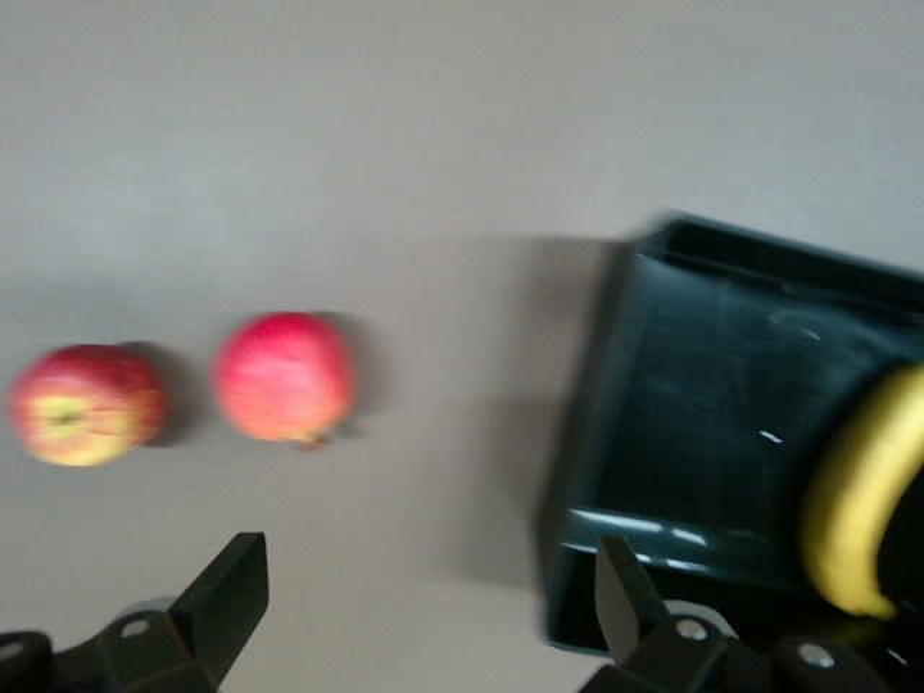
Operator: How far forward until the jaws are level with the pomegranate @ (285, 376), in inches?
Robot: 5.8 in.
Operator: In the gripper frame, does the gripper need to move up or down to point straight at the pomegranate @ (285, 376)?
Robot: Up.
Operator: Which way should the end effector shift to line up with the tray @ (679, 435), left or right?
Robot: Right.
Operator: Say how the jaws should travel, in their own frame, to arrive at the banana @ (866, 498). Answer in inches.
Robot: 10.7 in right, 2.0 in down, 7.7 in forward.
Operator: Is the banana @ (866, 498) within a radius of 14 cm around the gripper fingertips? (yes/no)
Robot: No.
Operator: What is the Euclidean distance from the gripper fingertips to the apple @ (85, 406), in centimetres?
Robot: 25.6 cm.
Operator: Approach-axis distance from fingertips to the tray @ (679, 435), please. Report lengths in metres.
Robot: 0.229 m.
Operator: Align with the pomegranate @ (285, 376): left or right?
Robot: Left.
